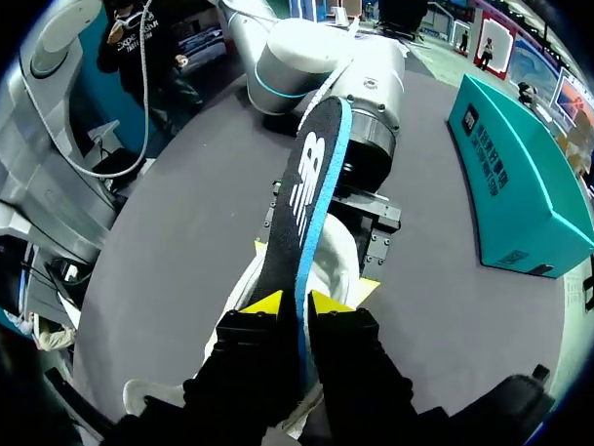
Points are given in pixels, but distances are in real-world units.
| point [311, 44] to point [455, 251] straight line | 32.5 centimeters |
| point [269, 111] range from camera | 31.4 centimeters |
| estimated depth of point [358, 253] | 23.0 centimeters |
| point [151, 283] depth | 23.0 centimeters |
